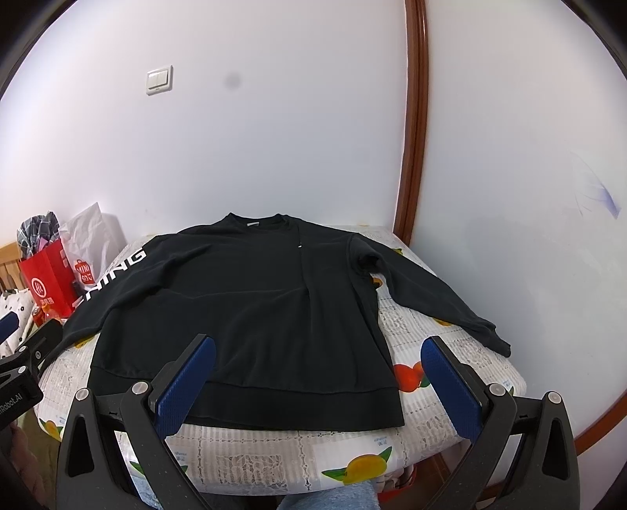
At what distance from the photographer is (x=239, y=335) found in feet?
1.191

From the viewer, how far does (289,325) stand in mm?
393

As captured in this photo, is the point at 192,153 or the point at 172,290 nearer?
the point at 172,290

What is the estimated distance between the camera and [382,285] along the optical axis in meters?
0.528

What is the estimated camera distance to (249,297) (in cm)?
44.5

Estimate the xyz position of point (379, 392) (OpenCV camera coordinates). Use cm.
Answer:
(8.3, 16.9, 28.5)

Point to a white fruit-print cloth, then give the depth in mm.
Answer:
(353, 467), 202 mm

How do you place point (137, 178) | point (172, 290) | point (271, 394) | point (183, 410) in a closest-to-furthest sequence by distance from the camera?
point (183, 410) < point (271, 394) < point (172, 290) < point (137, 178)

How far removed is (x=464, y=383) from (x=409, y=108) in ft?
2.868

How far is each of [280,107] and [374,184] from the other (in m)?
0.431

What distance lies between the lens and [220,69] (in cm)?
50.3

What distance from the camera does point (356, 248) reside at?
0.600m

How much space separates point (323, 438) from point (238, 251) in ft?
1.592

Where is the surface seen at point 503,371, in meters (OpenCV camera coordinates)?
(0.327, 0.186, 0.301)

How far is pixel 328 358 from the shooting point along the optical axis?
1.108 feet

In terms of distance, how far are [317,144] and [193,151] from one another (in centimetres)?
39.9

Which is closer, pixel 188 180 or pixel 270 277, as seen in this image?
pixel 270 277

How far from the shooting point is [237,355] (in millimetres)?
328
